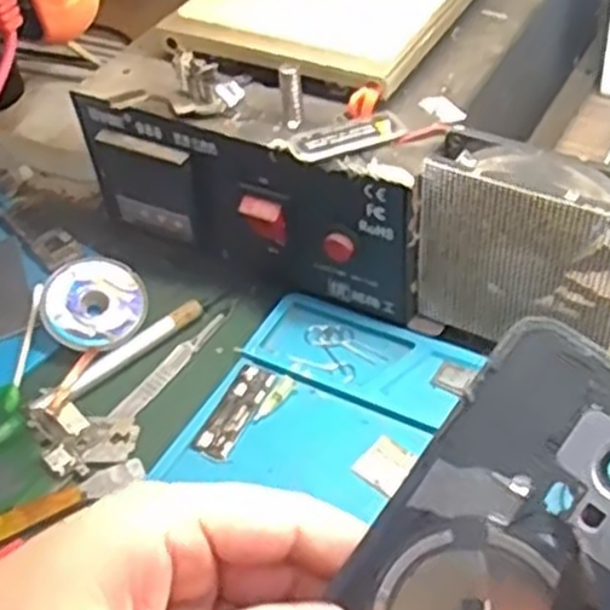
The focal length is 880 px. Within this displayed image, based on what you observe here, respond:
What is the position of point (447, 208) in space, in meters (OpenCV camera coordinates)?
(0.053, -0.036, 0.328)

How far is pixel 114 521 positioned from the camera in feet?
0.762

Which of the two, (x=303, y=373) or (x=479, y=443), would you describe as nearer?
(x=479, y=443)

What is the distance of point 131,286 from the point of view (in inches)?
15.85

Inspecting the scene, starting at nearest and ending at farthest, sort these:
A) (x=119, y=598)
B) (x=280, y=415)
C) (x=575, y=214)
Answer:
1. (x=119, y=598)
2. (x=575, y=214)
3. (x=280, y=415)

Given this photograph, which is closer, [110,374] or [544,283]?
[544,283]

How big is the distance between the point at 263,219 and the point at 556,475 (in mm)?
178

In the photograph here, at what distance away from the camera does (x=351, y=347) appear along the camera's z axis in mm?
378

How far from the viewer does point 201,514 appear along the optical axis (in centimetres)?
23.7

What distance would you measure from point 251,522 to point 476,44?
240 millimetres

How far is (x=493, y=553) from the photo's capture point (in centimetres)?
22.9

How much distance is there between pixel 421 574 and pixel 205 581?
0.190 ft

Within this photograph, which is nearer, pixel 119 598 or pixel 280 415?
pixel 119 598

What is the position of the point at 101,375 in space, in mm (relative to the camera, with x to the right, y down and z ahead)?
(-88, 30, 380)

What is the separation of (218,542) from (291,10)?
0.246 m

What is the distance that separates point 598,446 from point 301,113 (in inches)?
7.18

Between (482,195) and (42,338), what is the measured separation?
208mm

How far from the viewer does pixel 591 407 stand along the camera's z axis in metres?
0.229

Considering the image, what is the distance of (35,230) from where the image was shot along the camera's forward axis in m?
0.450

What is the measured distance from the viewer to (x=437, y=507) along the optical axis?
9.24 inches

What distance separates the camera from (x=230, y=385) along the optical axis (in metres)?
0.370

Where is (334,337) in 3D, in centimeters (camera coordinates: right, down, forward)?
(1.3, 1.4, 38.3)

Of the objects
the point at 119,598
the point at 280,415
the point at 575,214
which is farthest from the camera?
the point at 280,415
